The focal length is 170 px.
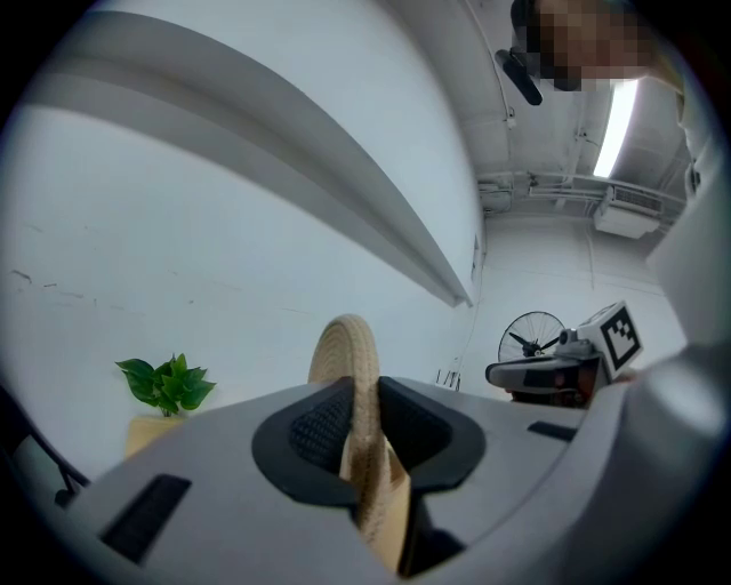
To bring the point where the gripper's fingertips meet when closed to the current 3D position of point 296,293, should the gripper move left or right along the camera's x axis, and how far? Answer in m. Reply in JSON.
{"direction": "left", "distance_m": 0.211}

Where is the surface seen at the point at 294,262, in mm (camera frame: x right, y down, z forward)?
(-203, -85, 459)

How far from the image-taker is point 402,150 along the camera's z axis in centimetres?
49.3

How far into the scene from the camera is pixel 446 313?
5.787 feet

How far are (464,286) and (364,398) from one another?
1.727 m

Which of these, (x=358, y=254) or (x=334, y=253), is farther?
(x=358, y=254)

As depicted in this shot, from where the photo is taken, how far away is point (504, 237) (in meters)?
2.436

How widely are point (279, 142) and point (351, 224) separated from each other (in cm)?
34.8

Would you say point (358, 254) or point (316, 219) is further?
point (358, 254)

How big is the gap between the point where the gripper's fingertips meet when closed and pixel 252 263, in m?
0.410

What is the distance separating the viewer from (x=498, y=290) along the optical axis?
2362 mm

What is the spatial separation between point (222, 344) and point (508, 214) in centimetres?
385.8

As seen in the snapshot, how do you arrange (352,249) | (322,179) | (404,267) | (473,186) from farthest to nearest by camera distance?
(473,186) > (404,267) > (352,249) > (322,179)

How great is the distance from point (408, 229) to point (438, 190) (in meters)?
0.290

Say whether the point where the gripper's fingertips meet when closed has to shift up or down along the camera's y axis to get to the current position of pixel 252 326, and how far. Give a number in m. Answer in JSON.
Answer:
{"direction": "down", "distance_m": 0.034}

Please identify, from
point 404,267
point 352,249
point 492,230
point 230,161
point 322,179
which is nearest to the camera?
point 230,161

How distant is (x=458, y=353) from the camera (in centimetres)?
241.1

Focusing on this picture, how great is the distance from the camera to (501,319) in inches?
88.49

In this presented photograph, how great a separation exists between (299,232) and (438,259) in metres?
0.858

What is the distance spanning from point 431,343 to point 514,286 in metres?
1.954

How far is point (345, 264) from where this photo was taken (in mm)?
605

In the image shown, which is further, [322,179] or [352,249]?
[352,249]

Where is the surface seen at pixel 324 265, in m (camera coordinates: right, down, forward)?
(-0.134, -0.086, 0.539)

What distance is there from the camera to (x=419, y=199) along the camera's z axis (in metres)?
0.617

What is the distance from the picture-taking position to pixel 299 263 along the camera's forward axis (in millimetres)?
473

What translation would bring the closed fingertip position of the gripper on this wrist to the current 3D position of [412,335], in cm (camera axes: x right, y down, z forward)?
(31.2, 24.5, 104.5)

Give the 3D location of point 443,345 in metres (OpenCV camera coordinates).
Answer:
(0.918, 0.635, 1.909)
